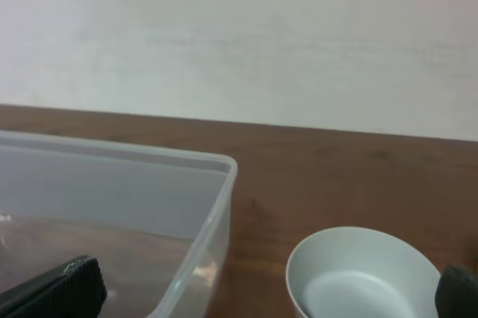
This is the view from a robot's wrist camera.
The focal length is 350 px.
Q1. Does the white bowl seen at [362, 279] appear on the left or right relative to the tool tip?
A1. Right.

Q2. You're trying to reach the container seen at [38, 199]. Move left or right?
A2. Left.

Q3. I'd like the distance from the camera to the white bowl seen at [362, 279]. Give it in centimeters.
A3. Roughly 31.7 cm.

Q4. What's the approach distance from the fingertips to the container seen at [38, 199], in centimeters?
A4. Roughly 25.5 cm.

